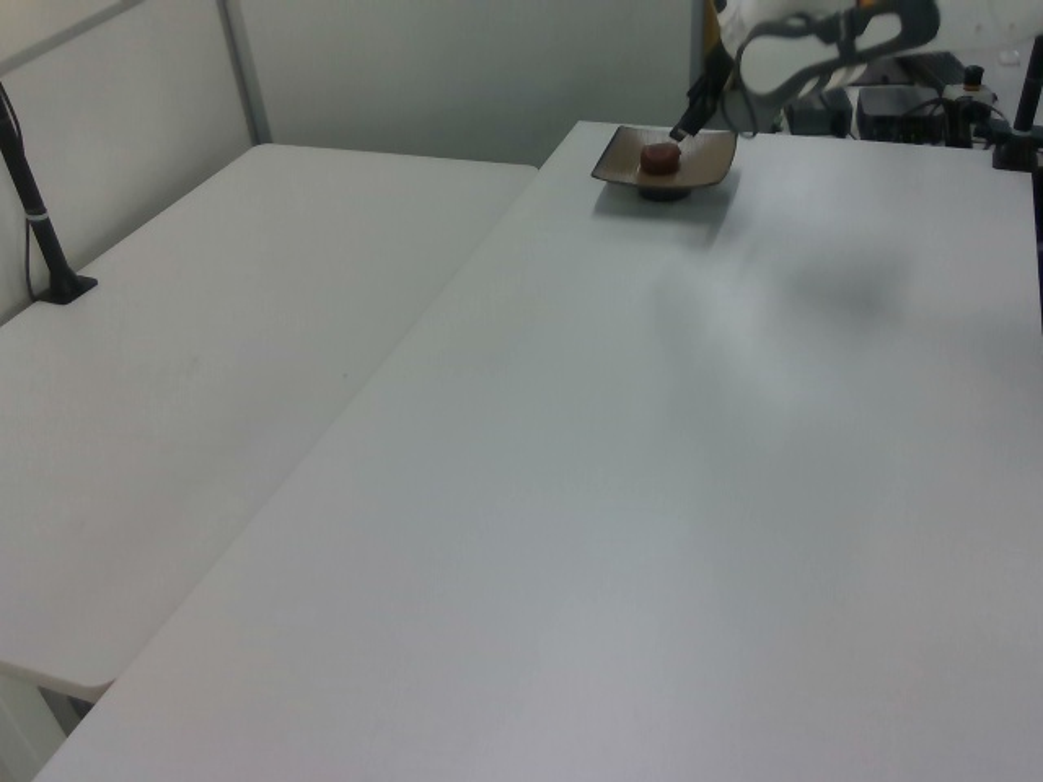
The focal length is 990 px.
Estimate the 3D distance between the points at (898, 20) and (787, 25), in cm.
15.8
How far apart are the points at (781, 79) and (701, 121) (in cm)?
23.3
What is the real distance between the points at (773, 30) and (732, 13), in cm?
15.6
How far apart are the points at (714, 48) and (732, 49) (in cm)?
4.8
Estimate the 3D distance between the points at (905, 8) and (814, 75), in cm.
12.9
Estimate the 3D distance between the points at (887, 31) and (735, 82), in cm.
31.7
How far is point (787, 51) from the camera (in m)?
1.177
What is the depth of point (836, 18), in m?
1.127
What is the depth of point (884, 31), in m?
1.091
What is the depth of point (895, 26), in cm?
108.1
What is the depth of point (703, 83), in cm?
142.9
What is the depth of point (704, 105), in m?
1.400
